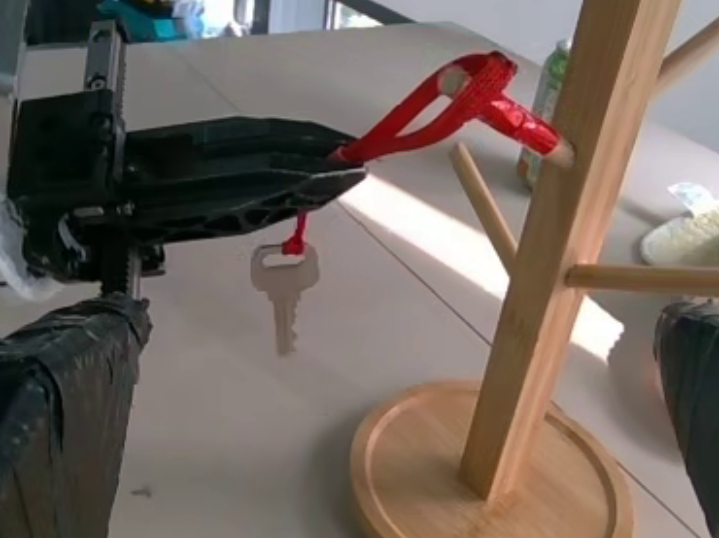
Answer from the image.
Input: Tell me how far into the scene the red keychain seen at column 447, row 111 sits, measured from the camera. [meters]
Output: 0.223 m.
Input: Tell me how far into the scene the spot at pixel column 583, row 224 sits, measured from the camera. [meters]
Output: 0.274 m.
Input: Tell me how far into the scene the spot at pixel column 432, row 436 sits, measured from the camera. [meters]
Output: 0.363 m.
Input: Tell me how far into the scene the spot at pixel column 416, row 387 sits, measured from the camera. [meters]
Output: 0.389 m.
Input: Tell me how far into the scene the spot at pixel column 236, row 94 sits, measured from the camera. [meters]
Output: 0.715 m.
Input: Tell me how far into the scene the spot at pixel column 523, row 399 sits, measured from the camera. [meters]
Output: 0.310 m.
